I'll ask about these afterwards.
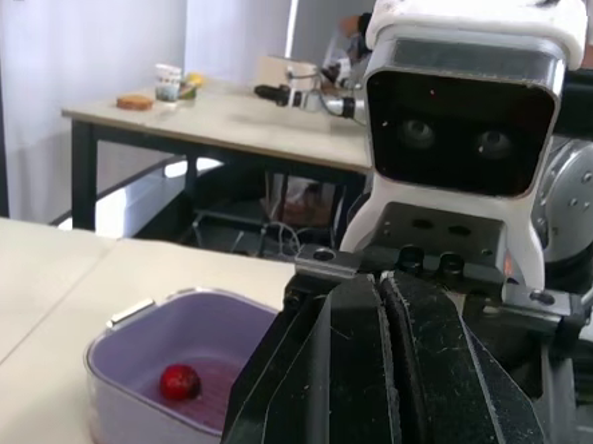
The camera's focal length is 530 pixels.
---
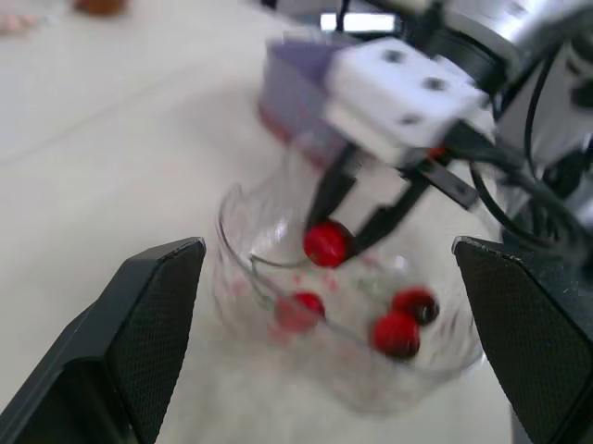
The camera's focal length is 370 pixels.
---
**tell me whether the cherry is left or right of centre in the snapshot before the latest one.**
left

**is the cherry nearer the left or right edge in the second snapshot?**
right

